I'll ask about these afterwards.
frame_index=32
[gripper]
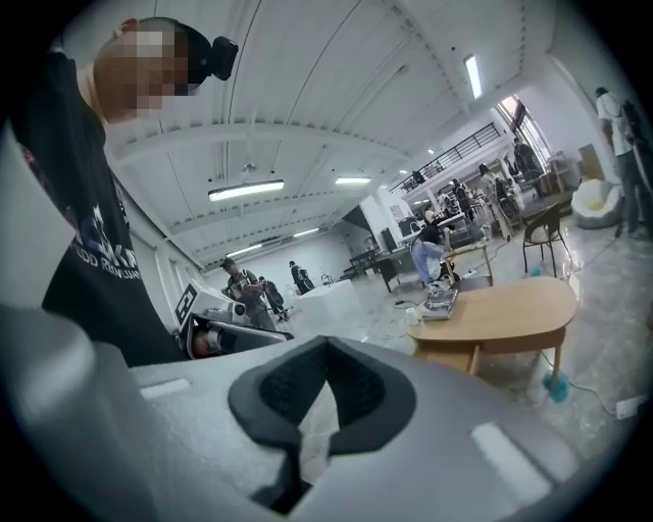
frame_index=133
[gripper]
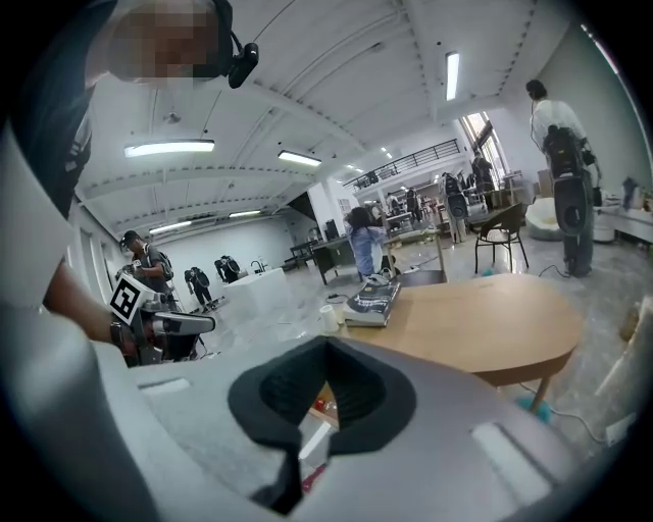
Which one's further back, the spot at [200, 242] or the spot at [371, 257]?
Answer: spot at [200, 242]
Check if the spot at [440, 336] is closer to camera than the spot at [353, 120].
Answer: Yes.
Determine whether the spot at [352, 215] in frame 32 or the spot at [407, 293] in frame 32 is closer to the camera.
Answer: spot at [407, 293] in frame 32
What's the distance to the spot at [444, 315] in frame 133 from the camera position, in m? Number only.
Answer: 0.46
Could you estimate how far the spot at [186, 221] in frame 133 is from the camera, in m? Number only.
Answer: 3.46
